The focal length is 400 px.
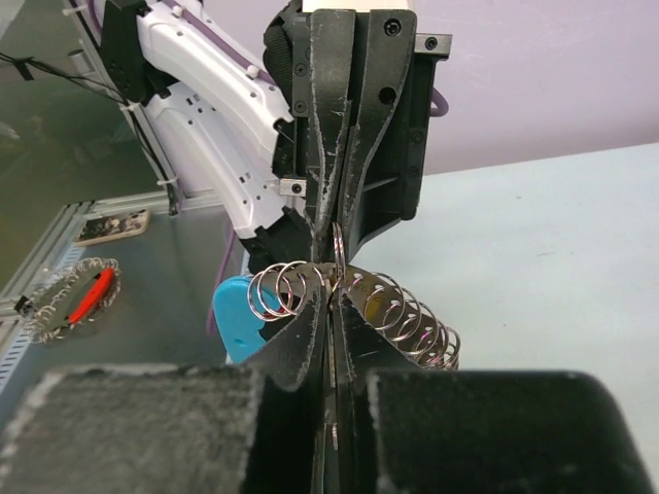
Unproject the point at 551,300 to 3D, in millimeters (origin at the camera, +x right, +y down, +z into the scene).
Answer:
(297, 70, 546)

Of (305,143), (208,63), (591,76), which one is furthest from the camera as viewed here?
(591,76)

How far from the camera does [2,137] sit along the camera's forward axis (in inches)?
45.91

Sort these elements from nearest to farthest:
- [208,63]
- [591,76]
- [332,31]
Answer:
[332,31], [208,63], [591,76]

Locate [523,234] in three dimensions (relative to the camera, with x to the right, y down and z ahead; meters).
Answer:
(0.303, -0.024, 0.641)

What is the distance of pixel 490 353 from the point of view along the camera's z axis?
0.505m

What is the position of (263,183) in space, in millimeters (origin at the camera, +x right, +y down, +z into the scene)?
(-90, -83, 514)

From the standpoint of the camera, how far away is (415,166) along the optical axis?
8.35 inches

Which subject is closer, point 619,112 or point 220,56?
point 220,56

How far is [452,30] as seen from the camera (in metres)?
0.665

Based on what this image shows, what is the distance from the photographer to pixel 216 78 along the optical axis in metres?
0.364

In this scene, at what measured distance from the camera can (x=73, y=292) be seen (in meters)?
0.690

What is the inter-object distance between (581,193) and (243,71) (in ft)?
1.987

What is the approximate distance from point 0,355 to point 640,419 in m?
0.876

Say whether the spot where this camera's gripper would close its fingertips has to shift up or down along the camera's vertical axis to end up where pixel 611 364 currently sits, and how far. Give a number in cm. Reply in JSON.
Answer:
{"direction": "down", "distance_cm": 12.0}

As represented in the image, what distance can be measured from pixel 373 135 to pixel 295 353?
0.119 m

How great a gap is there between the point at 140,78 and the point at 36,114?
37.76 inches

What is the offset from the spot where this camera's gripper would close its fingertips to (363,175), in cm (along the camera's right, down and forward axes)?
(1.4, -4.8, 2.2)

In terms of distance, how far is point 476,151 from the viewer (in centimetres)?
82.3

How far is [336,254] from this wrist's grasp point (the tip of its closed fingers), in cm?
1.6

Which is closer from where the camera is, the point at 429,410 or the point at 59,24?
the point at 429,410

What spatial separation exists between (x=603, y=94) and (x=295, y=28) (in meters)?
0.774

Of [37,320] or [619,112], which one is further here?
[619,112]

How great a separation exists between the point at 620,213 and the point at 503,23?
14.39 inches

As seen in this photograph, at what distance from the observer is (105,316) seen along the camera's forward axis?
2.140 ft

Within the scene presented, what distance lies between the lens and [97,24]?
0.603 metres

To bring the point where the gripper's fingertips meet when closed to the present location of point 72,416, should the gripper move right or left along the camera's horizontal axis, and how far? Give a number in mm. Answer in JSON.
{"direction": "left", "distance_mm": 20}
